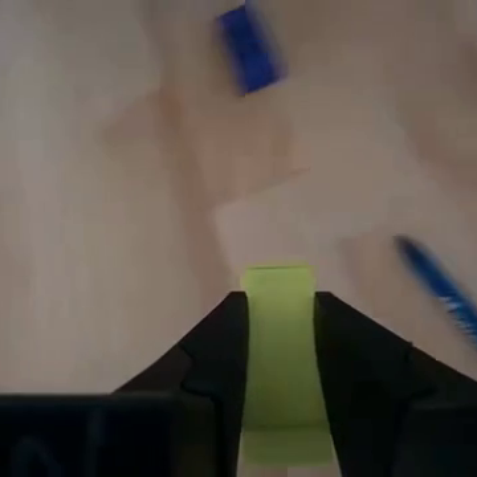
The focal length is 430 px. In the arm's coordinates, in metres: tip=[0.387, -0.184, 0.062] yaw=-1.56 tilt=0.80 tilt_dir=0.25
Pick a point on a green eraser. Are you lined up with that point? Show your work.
Green eraser: at (288, 441)
Spot straight below the gripper: (287, 317)
Error right in the picture ≈ 0.000 m
Error up in the picture ≈ -0.029 m
Picture right, in the arm's axes = (cos(yaw), sin(yaw)) = (cos(-1.56), sin(-1.56)) = (0.011, -1.000)
Picture up, in the arm's axes = (-sin(yaw), cos(yaw)) = (1.000, 0.011)
Move = error right × picture right + error up × picture up = 0.000 × (0.011, -1.000) + (-0.029) × (1.000, 0.011) = (-0.029, 0.000) m
New position = tip + move = (0.387, -0.184) + (-0.029, 0.000) = (0.358, -0.184) m
Length of the move = √((-0.029)² + 0.000²) = 0.029 m
Lined up (within 0.02 m)? 0.029 ≥ 0.02, so no
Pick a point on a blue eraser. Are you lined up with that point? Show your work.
Blue eraser: at (255, 66)
Spot straight below the gripper: (287, 317)
Error right in the picture ≈ -0.019 m
Error up in the picture ≈ 0.137 m
Picture right, in the arm's axes = (cos(yaw), sin(yaw)) = (cos(-1.56), sin(-1.56)) = (0.011, -1.000)
Picture up, in the arm's axes = (-sin(yaw), cos(yaw)) = (1.000, 0.011)
Move = error right × picture right + error up × picture up = -0.019 × (0.011, -1.000) + 0.137 × (1.000, 0.011) = (0.137, 0.021) m
New position = tip + move = (0.387, -0.184) + (0.137, 0.021) = (0.524, -0.163) m
Length of the move = √(0.137² + 0.021²) = 0.139 m
Lined up (within 0.02 m)? 0.139 ≥ 0.02, so no
